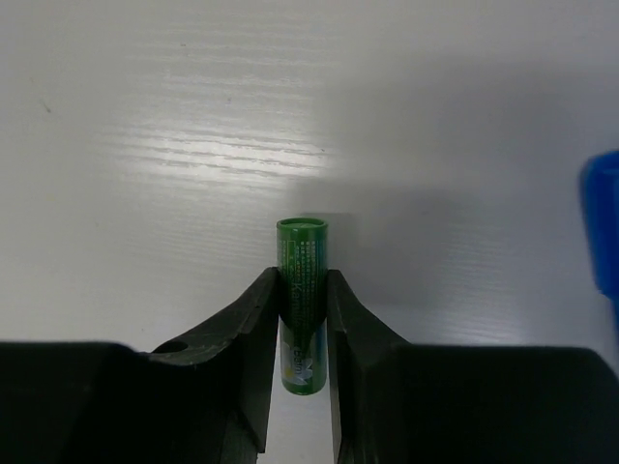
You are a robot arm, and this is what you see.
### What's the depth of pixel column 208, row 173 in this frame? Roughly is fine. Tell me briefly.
0.15m, roughly.

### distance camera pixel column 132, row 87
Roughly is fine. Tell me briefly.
0.15m from the camera.

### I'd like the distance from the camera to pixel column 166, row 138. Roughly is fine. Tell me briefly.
The camera is 0.15m from pixel column 166, row 138.

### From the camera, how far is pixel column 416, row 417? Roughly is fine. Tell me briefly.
Its depth is about 0.03m.

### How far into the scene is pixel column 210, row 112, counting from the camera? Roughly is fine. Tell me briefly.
It's 0.15m away.

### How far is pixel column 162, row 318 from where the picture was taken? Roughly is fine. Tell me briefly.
Estimated at 0.17m.

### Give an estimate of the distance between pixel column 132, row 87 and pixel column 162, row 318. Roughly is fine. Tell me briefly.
I'd say 0.10m.

